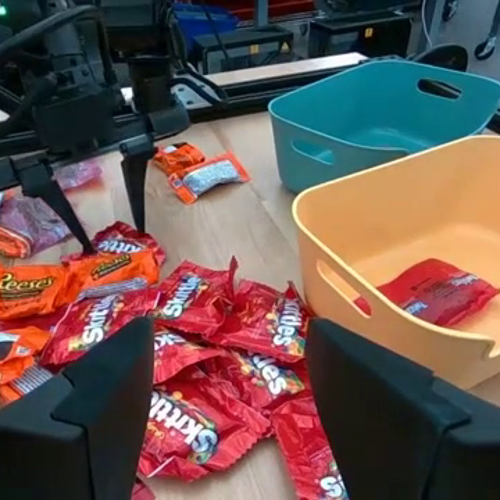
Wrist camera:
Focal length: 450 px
If the camera pans steadily, which direction, left or right, makes the orange candy packet at (18, 290) drop out of view soonest?
(A) left
(B) right

B

To get the orange candy packet at (18, 290) farther from the gripper, should someone slide it left or right in the camera image?
(A) right
(B) left

B

